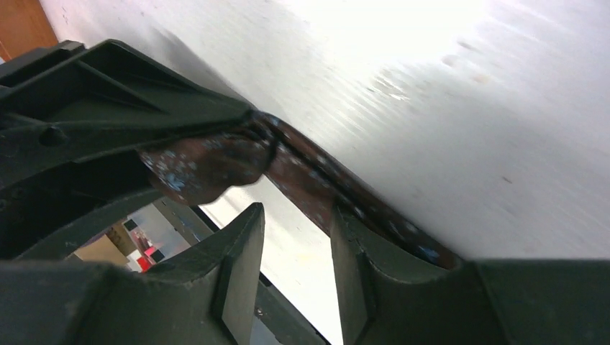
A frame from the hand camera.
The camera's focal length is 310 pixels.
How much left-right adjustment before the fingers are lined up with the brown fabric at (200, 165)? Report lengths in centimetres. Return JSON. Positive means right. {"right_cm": -4.4}
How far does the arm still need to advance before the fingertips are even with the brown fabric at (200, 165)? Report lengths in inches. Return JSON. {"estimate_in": 0.5}
